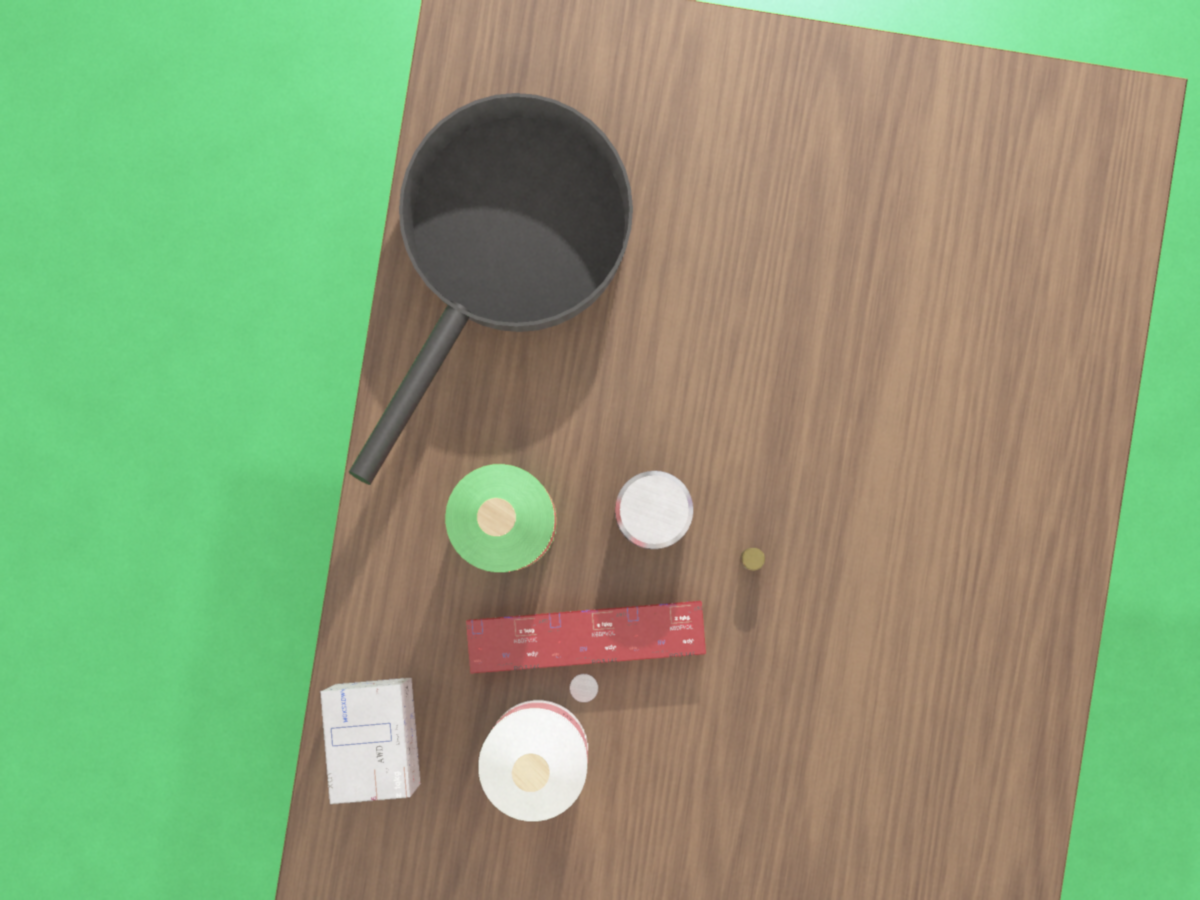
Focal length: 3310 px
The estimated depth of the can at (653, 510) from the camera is 2.81 meters.
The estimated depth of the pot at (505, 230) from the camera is 2.93 meters.
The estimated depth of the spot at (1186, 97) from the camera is 3.75 meters.
